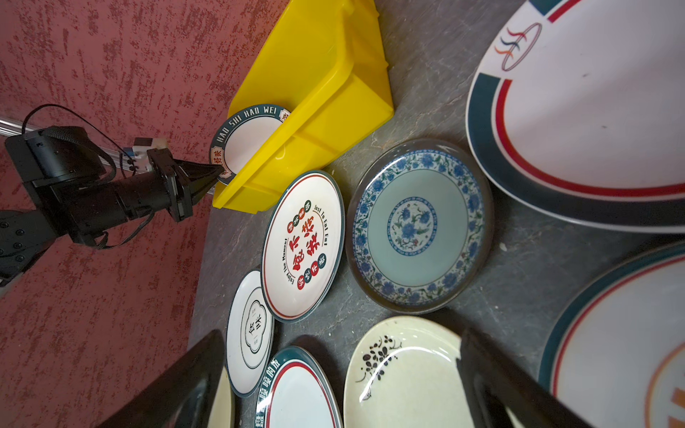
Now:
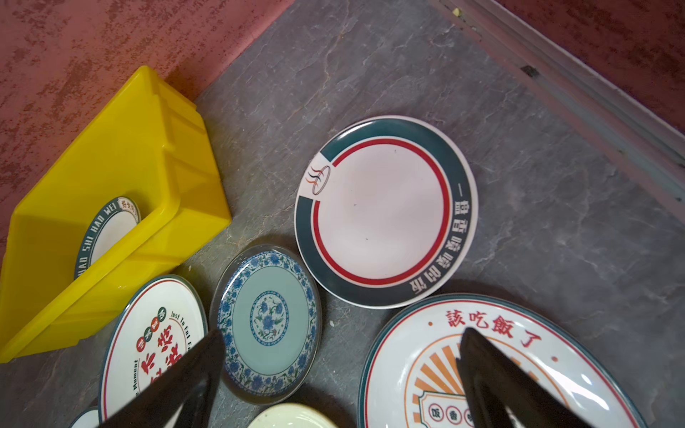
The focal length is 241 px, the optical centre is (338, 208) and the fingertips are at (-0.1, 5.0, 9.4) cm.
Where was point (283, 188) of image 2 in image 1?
[450, 76]
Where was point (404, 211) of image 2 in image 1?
out of view
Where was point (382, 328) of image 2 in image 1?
[614, 267]
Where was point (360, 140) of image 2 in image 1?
out of view
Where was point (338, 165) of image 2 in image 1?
[558, 19]
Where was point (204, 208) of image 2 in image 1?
[372, 86]
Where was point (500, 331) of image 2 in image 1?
out of view
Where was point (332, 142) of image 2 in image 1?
out of view
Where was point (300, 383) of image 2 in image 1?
[442, 305]
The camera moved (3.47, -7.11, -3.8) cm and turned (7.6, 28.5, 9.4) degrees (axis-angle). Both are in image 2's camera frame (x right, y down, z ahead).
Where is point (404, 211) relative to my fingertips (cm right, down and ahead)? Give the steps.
In image 1: out of view, so can't triangulate
Depth ≈ 24.2 cm
Right of the camera = (x - centre x) * depth / focal length = (404 - 338) * 24.2 / 241 = 6.6 cm
Down from the camera = (y - centre y) * depth / focal length = (211 - 208) * 24.2 / 241 = 0.3 cm
From the fingertips = (right, down, depth) - fingertips = (6.6, 0.3, 24.2) - (-0.1, 5.0, 9.4) = (6.7, -4.7, 14.8) cm
Between the fingers? no
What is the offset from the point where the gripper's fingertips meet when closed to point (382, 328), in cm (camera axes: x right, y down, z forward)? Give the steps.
In image 1: (614, 267)
Lens distortion: small
Corrected for the turn = (614, 267) rotated by (-7.6, -28.5, -9.4) degrees = (437, 253)
Shift in y = 253 - 328 = -75 px
Pixels from centre = 253 - 208 = 45 px
Depth = (focal length * move down - pixels from centre * move ahead) / shift = (241 * (-7.11) - 45 * (-3.8)) / (-75) = (-1713.51 - (-171)) / (-75) = -1542.51 / (-75) = 20.6 cm
Right of the camera ≈ 3.8 cm
Down from the camera ≈ 9.6 cm
From the fingertips = (right, down, depth) - fingertips = (3.8, 9.6, 20.6) - (-0.1, 5.0, 9.4) = (3.9, 4.6, 11.2) cm
Between the fingers? no
